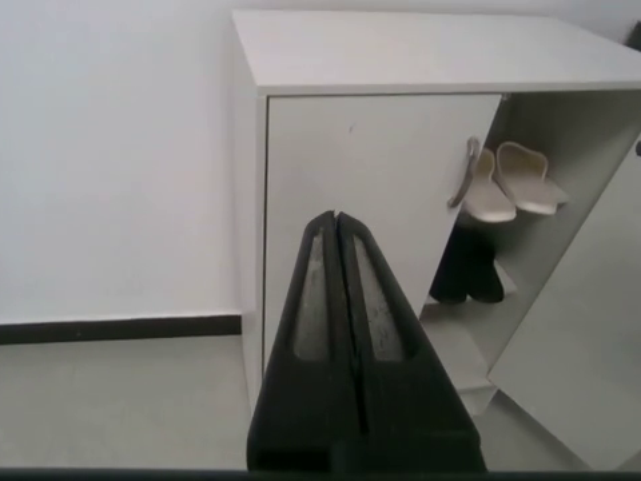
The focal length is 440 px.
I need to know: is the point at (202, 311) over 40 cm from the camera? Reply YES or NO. YES
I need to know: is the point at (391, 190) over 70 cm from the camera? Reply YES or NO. NO
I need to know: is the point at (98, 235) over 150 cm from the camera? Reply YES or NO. NO
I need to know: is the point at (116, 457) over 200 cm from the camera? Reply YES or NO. NO
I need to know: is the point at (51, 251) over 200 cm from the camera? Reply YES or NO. NO
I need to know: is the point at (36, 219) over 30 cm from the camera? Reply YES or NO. YES
